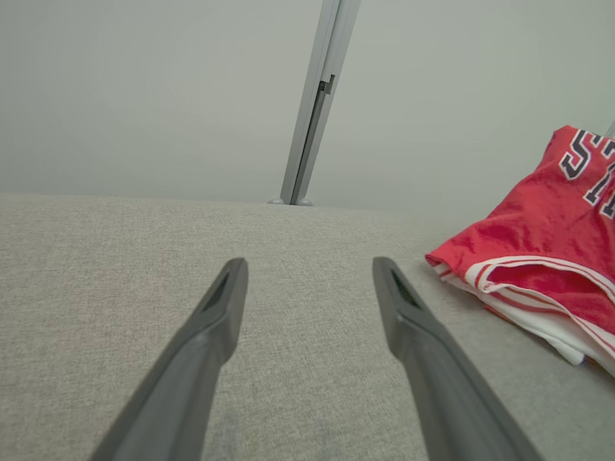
Estimate depth: pixel [498, 279]. Measure in centimeters.

25.7

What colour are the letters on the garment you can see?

White with dark outlines

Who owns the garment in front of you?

I can't tell from the photo who owns it.

camera to the spot at [318, 95] distance pls
Measure in centimeters.

63.1

Depth-wise, which is further back, the jersey at [555, 244] or pixel [114, 312]?

jersey at [555, 244]

I want to know how far pixel [220, 417] is from the camera. Measure in centimeters.

14.2

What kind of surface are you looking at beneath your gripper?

A flat, greyish-beige, fabric-like surface

